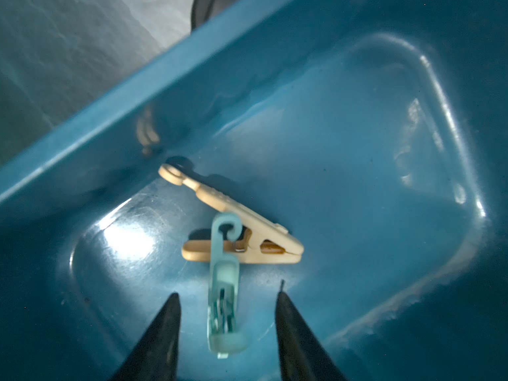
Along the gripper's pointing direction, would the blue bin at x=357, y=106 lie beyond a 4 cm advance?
Yes.
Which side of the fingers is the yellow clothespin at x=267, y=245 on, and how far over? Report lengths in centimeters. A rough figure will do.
2 cm right.
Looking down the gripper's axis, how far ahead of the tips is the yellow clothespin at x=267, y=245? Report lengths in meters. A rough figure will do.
0.02 m.
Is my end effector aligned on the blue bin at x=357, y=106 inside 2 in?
No.
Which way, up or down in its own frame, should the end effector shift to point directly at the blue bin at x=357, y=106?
Up.
